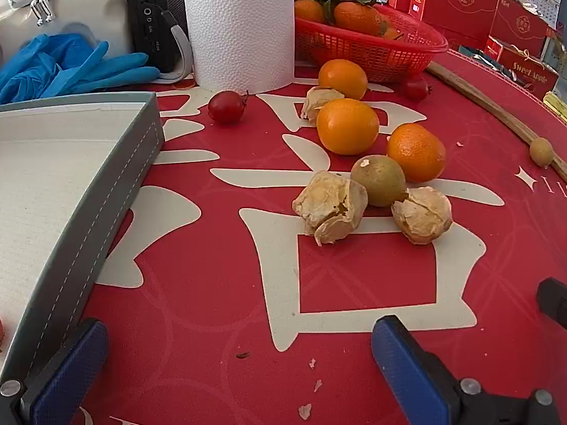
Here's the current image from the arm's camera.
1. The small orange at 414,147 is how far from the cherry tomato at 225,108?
The small orange at 414,147 lies at a distance from the cherry tomato at 225,108 of about 11.4 centimetres.
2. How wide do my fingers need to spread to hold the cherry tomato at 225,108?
Side to side, the width of the cherry tomato at 225,108 is about 2.3 centimetres.
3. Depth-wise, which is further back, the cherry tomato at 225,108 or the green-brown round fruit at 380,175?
In terms of distance to the camera, between the cherry tomato at 225,108 and the green-brown round fruit at 380,175 the larger belongs to the cherry tomato.
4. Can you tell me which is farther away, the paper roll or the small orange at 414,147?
From the camera's viewpoint, the farther of the paper roll and the small orange at 414,147 is the paper roll.
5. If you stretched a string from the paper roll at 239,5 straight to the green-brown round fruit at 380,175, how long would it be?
The estimated distance from the green-brown round fruit at 380,175 to the paper roll at 239,5 is 14.0 centimetres.
